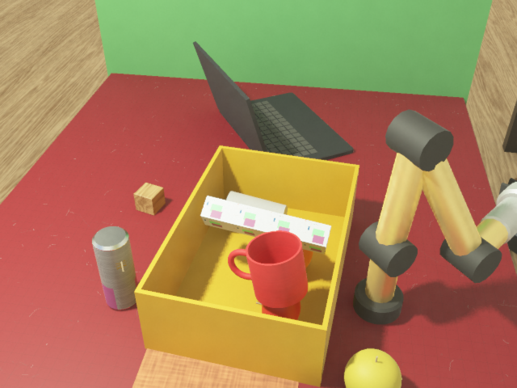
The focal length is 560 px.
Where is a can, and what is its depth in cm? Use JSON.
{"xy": [115, 267], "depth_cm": 82.2}
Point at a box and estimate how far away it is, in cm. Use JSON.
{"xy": [263, 222], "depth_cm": 85.8}
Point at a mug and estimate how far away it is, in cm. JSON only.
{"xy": [274, 277], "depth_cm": 76.6}
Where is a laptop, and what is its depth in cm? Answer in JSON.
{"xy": [274, 118], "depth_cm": 134.3}
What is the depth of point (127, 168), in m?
1.195
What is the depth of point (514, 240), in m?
2.174
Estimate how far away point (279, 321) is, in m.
0.711
